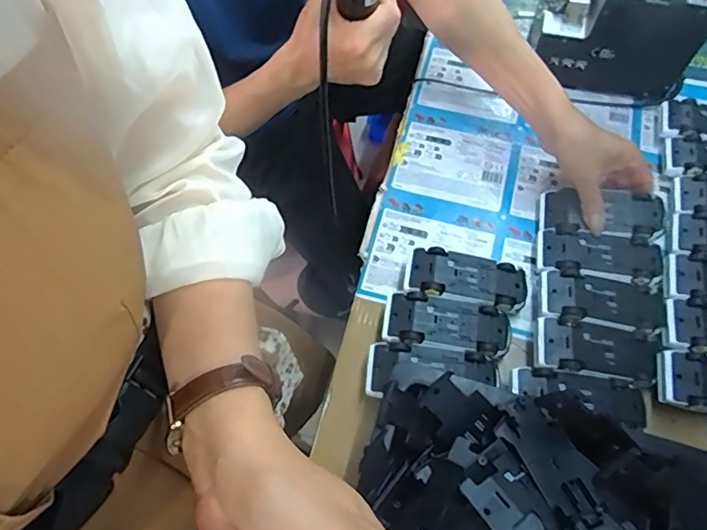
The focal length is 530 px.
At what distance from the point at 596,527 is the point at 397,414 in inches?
6.32

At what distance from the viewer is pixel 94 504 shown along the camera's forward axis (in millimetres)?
278

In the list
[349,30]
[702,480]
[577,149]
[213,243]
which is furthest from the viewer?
[577,149]

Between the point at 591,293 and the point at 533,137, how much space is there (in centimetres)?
23.8

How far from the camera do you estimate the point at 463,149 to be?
2.202ft

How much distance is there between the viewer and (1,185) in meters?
0.16

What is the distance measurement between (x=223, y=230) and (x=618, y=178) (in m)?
0.49

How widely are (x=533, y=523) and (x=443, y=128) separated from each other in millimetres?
480

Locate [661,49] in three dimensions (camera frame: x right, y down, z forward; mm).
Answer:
(360, -253, 618)

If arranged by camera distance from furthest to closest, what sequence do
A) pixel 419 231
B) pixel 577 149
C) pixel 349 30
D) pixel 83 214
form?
pixel 419 231 > pixel 577 149 > pixel 349 30 > pixel 83 214

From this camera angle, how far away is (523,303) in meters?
0.56

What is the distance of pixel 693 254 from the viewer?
560 mm

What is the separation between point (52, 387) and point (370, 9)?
1.430 ft

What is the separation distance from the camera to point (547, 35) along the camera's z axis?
654 millimetres

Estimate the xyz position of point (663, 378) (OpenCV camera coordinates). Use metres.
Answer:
(0.296, 0.108, 0.503)

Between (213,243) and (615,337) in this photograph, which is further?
(615,337)

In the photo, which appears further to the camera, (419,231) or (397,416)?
(419,231)

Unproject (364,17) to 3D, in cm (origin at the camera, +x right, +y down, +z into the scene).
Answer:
(1.1, -23.2, 49.6)

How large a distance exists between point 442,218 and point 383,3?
0.25 metres

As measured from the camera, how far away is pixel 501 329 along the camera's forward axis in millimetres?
540

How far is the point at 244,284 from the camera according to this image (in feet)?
0.97

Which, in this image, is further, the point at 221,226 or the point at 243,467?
the point at 221,226

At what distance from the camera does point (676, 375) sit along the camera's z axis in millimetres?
500
